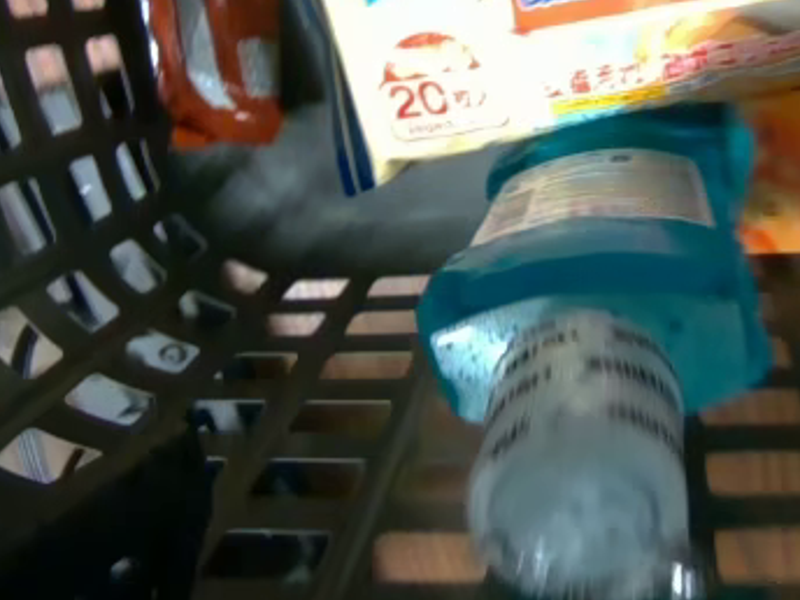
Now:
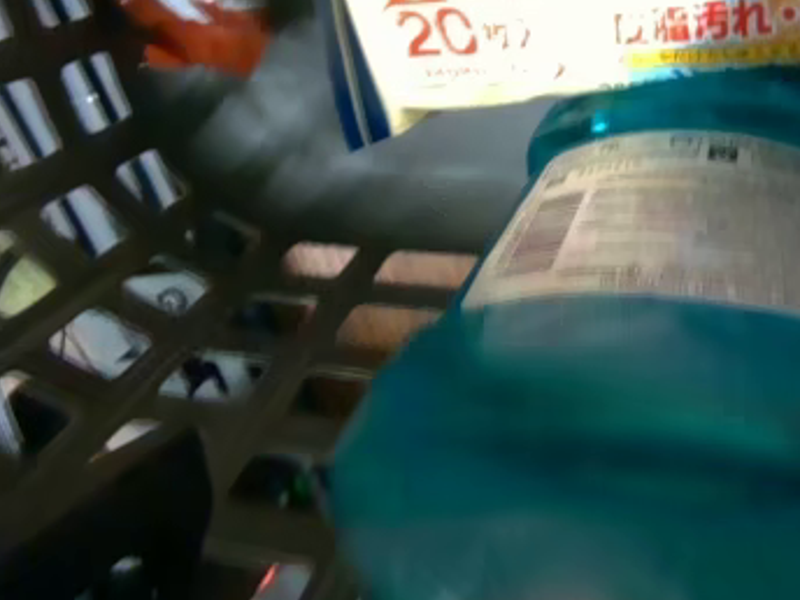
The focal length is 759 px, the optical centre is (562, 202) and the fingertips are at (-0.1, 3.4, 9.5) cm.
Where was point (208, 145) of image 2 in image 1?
[217, 212]
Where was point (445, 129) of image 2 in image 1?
[417, 180]
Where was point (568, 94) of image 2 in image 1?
[512, 139]
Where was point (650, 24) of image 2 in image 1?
[565, 82]
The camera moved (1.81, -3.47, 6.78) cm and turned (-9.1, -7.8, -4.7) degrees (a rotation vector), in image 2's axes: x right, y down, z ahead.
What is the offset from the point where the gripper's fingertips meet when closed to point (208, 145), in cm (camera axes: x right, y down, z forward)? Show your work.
In image 1: (217, 212)
Lens distortion: small
With the camera's turn undone = (217, 212) rotated by (9.1, 7.8, 4.7) degrees = (337, 70)
Shift in x = 337 - 208 = 129 px
Pixels from centre = 337 - 562 = -225 px
Depth = (focal length * move right - pixels from centre * move ahead) / shift = (759 * 1.81 - (-225) * 6.78) / 129 = (1373.79 - (-1525.5)) / 129 = 2899.29 / 129 = 22.5 cm
Right of the camera = (x - centre x) * depth / focal length = (208 - 562) * 22.5 / 759 = -10.5 cm
Down from the camera = (y - centre y) * depth / focal length = (145 - 202) * 22.5 / 759 = -1.7 cm
From the fingertips = (right, down, depth) - fingertips = (-10.5, -1.7, 22.5) - (-0.1, 3.4, 9.5) = (-10.4, -5.1, 13.0) cm
Would the fingertips close on that exact spot? no
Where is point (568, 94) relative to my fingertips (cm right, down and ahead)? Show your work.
In image 1: (512, 139)
Lens distortion: small
With the camera's turn undone = (512, 139) rotated by (9.1, 7.8, 4.7) degrees = (626, 15)
Shift in y = 15 - 94 = -79 px
Pixels from centre = 15 - 202 = -187 px
Depth = (focal length * move down - pixels from centre * move ahead) / shift = (759 * (-3.47) - (-187) * 6.78) / (-79) = (-2633.73 - (-1267.86)) / (-79) = -1365.87 / (-79) = 17.3 cm
Right of the camera = (x - centre x) * depth / focal length = (568 - 562) * 17.3 / 759 = 0.1 cm
Down from the camera = (y - centre y) * depth / focal length = (94 - 202) * 17.3 / 759 = -2.5 cm
From the fingertips = (right, down, depth) - fingertips = (0.1, -2.5, 17.3) - (-0.1, 3.4, 9.5) = (0.2, -5.9, 7.8) cm
Would the fingertips close on that exact spot? no
